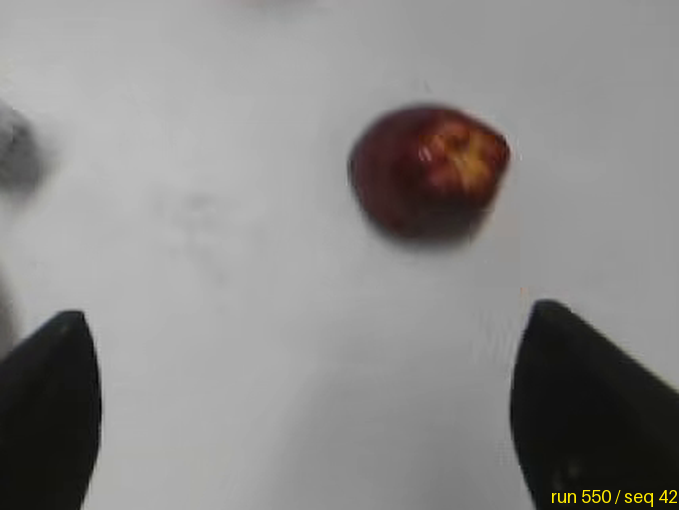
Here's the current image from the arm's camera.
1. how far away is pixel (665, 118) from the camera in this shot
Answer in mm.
around 416 mm
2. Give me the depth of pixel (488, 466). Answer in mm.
around 404 mm
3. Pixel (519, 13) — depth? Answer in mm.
around 410 mm
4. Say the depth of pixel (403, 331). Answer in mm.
around 401 mm
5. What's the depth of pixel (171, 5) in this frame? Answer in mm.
around 395 mm
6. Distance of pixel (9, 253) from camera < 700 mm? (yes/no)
yes
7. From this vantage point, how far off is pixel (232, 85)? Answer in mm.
around 396 mm
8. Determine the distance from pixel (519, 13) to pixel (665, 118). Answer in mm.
around 95 mm
